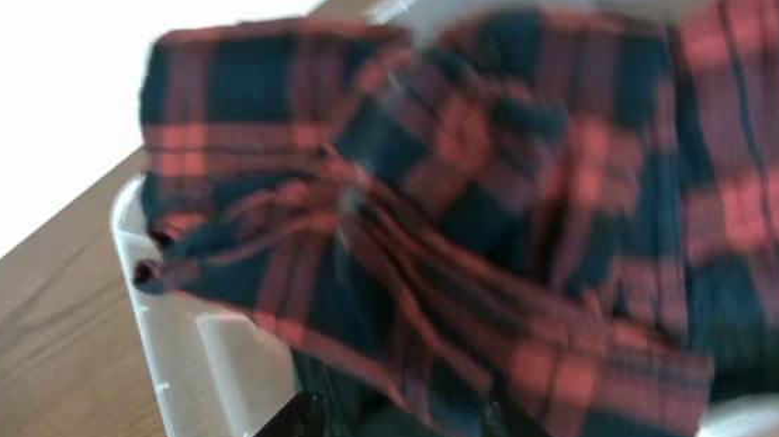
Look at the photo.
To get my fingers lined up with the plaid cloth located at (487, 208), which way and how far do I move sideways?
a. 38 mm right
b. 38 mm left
a.

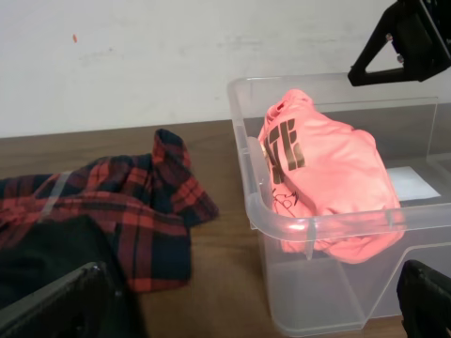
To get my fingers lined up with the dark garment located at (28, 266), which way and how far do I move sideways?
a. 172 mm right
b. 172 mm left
b.

